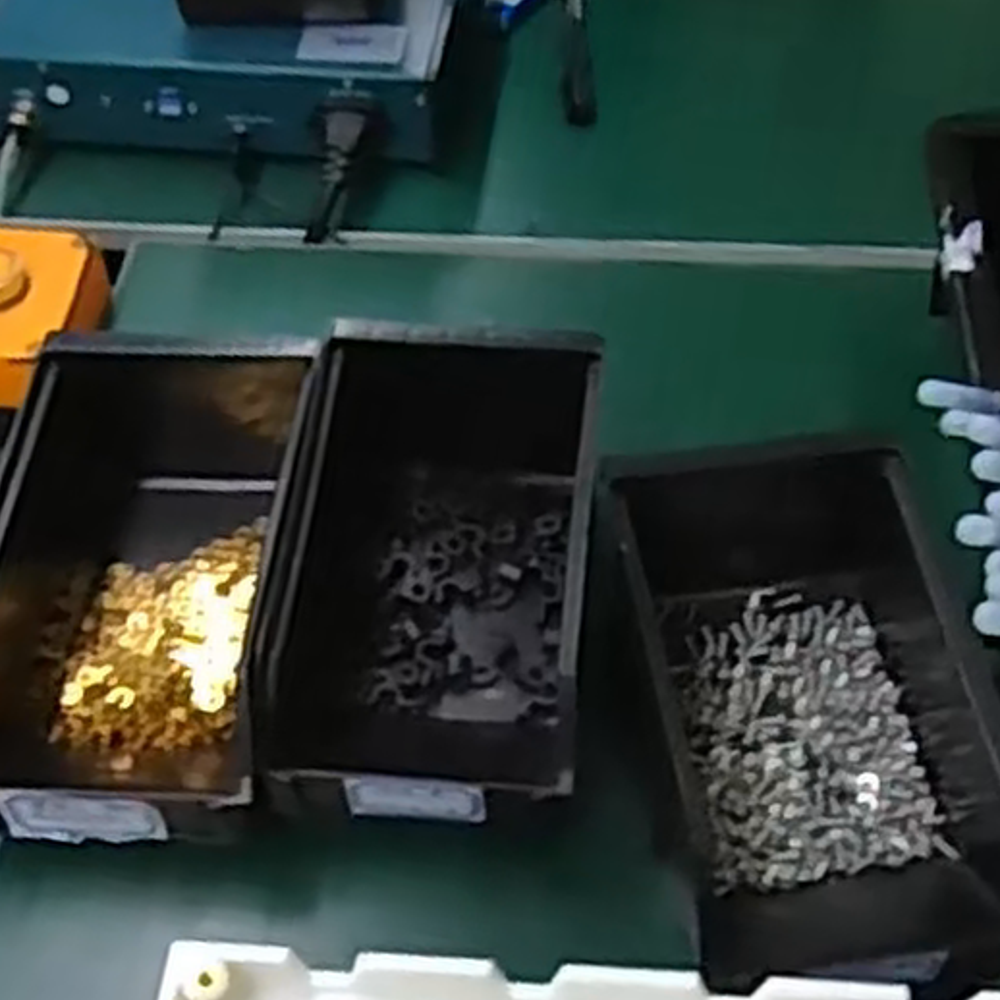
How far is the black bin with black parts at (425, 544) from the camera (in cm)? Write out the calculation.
Edges: (435, 329), (403, 819)
Physical size ≈ 17.8 cm
Size in the image = √((435 - 403)² + (819 - 329)²) = 491 px
Focal length ≈ 1430 px
Depth = focal length × physical size / size in the image = 1430 × 17.8 / 491 = 51.8 cm
